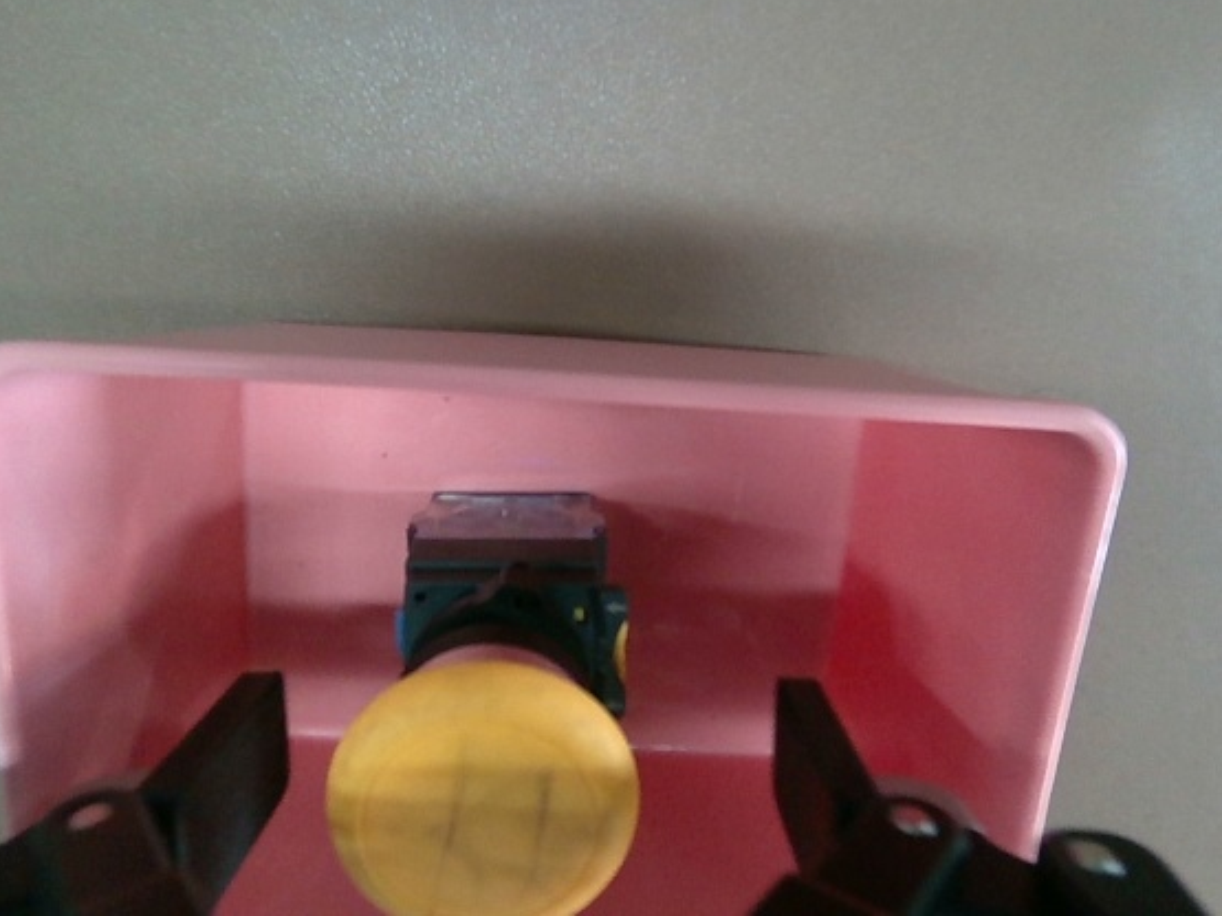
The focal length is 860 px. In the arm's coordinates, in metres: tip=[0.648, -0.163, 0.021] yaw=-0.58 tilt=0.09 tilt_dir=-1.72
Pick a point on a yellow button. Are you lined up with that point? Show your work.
Yellow button: pixel (483, 795)
Where the gripper would land: (541, 634)
Error right in the image: about -0.005 m
Error up in the image: about 0.023 m, after correcting for the viewing angle (in raw pixels, the point is below the landing spot)
Image right, in the arm's axes = (cos(yaw), sin(yaw)) = (cos(-0.58), sin(-0.58)) = (0.836, -0.548)
Image up, in the arm's axes = (-sin(yaw), cos(yaw)) = (0.548, 0.836)
Move = error right * image right + error up * image up = -0.005 * (0.836, -0.548) + 0.023 * (0.548, 0.836) = (0.008, 0.022) m
Target = tip + move = (0.648, -0.163) + (0.008, 0.022) = (0.656, -0.141) m
Length of the move = sqrt(0.008^2 + 0.022^2) = 0.023 m
Lined up (within 0.02 m)? 0.023 >= 0.02, so no
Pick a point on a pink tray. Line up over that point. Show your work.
Pink tray: pixel (106, 498)
Where the gripper would land: (541, 634)
Error right in the image: about -0.063 m
Error up in the image: about 0.051 m
Image right, in the arm's axes = (cos(yaw), sin(yaw)) = (cos(-0.58), sin(-0.58)) = (0.836, -0.548)
Image up, in the arm's axes = (-sin(yaw), cos(yaw)) = (0.548, 0.836)
Move = error right * image right + error up * image up = -0.063 * (0.836, -0.548) + 0.051 * (0.548, 0.836) = (-0.025, 0.077) m
Target = tip + move = (0.648, -0.163) + (-0.025, 0.077) = (0.623, -0.086) m
Length of the move = sqrt((-0.025)^2 + 0.077^2) = 0.081 m
Lined up to begin with (within 0.02 m)? 0.081 >= 0.02, so no
